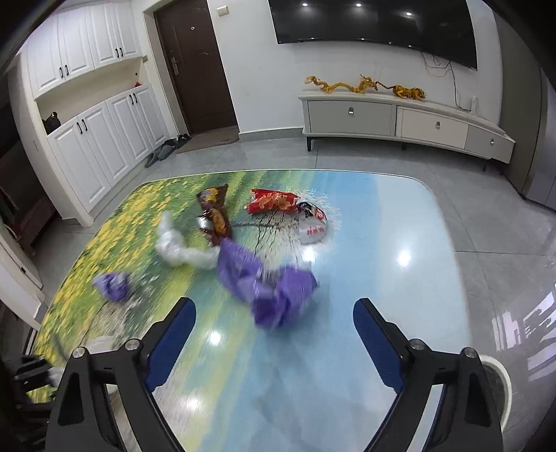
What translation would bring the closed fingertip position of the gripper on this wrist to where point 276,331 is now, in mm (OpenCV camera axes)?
(0, 34, 30)

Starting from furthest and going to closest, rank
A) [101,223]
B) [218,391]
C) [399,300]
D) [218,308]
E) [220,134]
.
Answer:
[220,134]
[101,223]
[218,308]
[399,300]
[218,391]

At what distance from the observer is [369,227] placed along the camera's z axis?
8.35 inches

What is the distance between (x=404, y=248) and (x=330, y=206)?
10.0 cm

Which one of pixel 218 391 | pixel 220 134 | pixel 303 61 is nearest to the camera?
pixel 218 391

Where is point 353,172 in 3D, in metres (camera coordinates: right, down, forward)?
(0.116, -0.101, 0.286)

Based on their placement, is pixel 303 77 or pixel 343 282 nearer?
pixel 343 282

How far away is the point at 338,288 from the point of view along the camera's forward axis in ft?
0.57

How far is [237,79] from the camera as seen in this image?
1313 mm

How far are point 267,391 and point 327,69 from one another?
171.6 centimetres

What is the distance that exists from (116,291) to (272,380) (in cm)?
19.1

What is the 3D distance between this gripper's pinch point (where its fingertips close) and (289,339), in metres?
0.05

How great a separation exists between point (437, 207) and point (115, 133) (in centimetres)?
235.1

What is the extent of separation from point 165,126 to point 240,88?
4.168 feet

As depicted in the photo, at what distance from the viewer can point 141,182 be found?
65.88 inches

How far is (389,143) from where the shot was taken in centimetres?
136.1

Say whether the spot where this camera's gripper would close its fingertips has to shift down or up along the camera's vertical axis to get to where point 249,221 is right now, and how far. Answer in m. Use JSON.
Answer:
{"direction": "up", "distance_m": 0.061}

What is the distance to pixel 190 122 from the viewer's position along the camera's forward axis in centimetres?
222.6

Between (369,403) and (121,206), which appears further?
(121,206)

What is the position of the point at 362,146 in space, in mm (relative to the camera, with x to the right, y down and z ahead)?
(648, -708, 1373)

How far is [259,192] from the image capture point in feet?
0.88

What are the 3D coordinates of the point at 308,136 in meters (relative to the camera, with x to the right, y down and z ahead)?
(0.237, -0.728, 1.337)

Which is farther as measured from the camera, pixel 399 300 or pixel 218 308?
pixel 218 308

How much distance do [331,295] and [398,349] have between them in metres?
0.11

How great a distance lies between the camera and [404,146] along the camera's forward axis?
4.132 ft

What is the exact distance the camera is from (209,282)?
7.98 inches

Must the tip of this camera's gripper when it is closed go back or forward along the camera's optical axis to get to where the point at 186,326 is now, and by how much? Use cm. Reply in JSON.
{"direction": "back", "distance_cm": 3.5}
